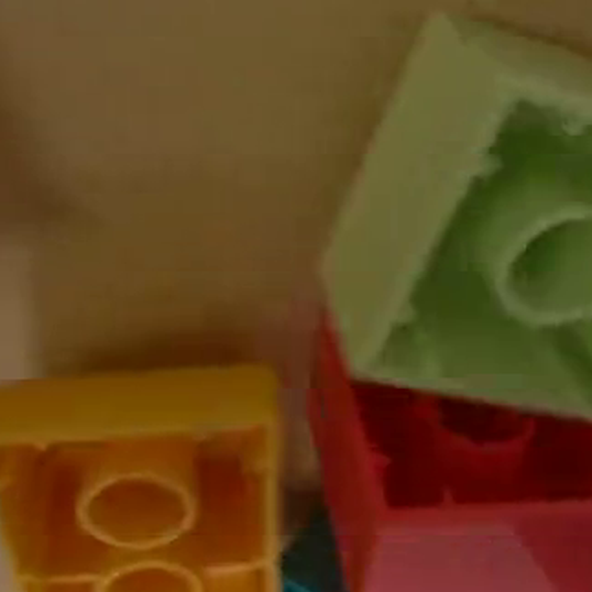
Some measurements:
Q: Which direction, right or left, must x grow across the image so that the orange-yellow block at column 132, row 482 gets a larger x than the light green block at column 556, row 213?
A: left
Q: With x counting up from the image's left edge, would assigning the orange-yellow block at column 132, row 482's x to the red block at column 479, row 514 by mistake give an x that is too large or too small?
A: too small
